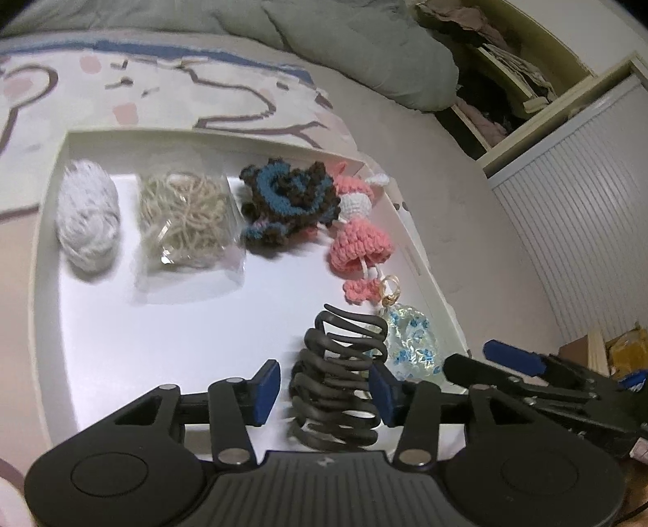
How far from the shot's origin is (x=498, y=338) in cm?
46.4

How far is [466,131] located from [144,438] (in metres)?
1.193

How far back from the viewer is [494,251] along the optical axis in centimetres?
65.6

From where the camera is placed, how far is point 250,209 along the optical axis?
0.857ft

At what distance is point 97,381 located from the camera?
0.133 metres

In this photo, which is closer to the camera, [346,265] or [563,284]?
[346,265]

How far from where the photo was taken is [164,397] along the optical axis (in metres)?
0.082

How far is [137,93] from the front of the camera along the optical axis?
265 millimetres

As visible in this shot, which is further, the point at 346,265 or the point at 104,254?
the point at 346,265

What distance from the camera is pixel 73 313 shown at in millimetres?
143

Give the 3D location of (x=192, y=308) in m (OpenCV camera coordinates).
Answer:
(-0.090, 0.029, 0.194)

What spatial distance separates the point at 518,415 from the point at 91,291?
0.229 m

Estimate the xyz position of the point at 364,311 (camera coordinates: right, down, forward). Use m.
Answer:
(0.038, 0.045, 0.281)

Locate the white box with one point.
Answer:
(47, 284)

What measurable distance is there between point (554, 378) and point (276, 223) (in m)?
0.256

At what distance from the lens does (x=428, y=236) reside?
487mm

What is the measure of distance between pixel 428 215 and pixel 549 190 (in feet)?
2.070

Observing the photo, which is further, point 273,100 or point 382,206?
point 273,100
